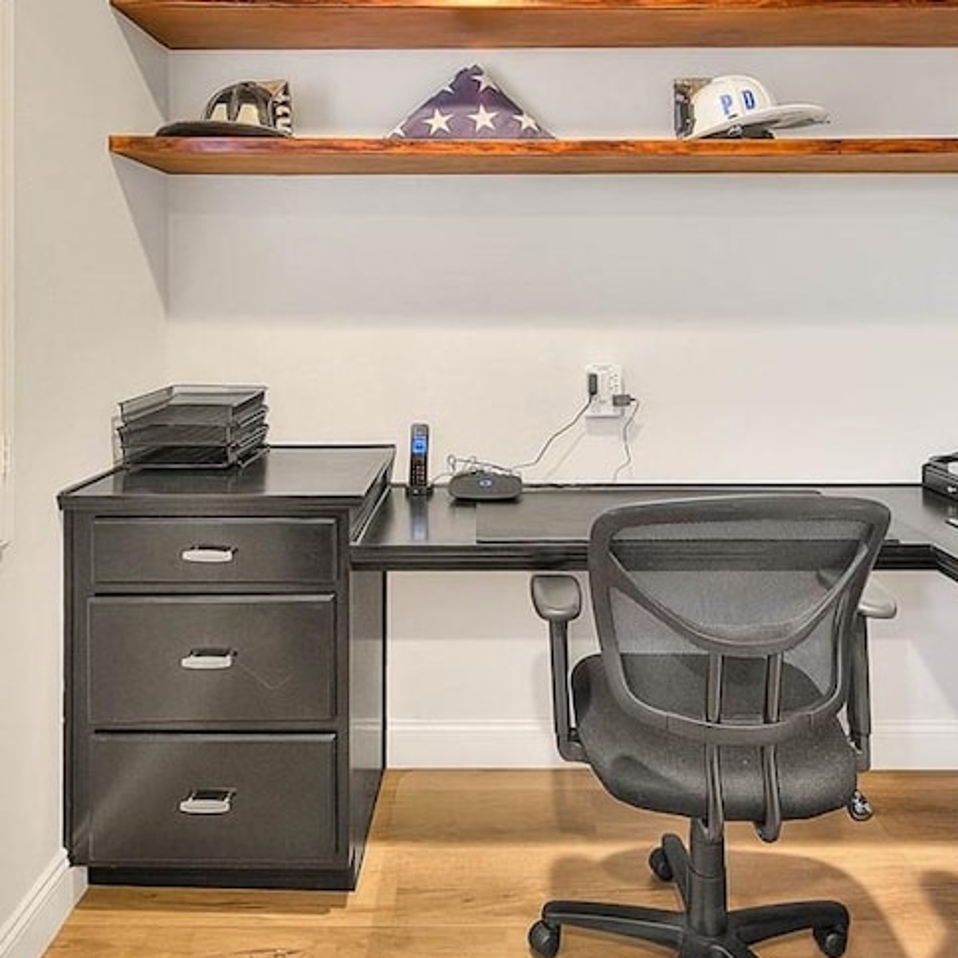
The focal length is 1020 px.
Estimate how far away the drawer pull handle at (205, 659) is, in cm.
218.6
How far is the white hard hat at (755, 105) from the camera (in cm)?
256.4
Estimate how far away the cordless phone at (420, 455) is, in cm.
265.8
